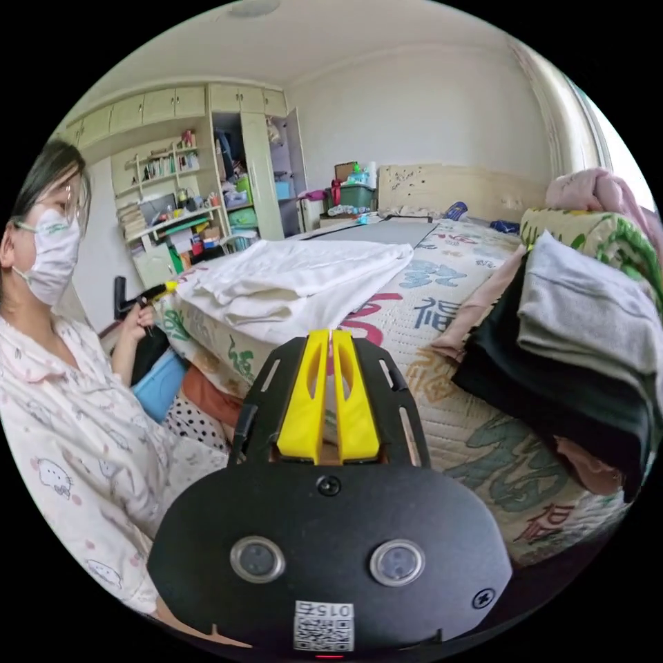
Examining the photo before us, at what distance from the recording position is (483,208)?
1.712 meters

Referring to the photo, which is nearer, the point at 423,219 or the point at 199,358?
the point at 199,358

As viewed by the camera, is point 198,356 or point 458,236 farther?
point 458,236

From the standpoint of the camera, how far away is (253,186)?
101.17 inches

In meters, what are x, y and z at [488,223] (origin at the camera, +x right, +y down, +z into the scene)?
(2.005, -1.422, 1.744)

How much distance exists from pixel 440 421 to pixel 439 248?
0.721 m

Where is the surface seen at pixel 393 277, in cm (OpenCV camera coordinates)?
(15.5, -14.5, 45.9)

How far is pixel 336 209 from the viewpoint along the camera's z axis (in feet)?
8.082

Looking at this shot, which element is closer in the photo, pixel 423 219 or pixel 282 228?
pixel 423 219

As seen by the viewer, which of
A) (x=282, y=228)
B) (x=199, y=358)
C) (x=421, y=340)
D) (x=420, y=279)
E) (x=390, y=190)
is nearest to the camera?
(x=421, y=340)

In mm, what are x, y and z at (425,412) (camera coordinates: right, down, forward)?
(114, 94, 209)

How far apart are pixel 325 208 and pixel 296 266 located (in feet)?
10.235

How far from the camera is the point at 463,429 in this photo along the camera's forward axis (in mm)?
180

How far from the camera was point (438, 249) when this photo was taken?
646 millimetres

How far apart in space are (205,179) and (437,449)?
399.7 cm

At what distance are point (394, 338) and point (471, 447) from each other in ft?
0.607

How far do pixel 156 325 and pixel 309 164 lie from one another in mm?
3767

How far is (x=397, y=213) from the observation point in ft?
6.573

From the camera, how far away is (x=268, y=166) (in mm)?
2608

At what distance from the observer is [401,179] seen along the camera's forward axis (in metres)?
2.170

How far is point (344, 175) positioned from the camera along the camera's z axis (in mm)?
2632

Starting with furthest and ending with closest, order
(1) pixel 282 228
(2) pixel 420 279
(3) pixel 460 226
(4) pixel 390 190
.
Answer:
(1) pixel 282 228, (4) pixel 390 190, (3) pixel 460 226, (2) pixel 420 279

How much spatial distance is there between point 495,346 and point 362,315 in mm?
221
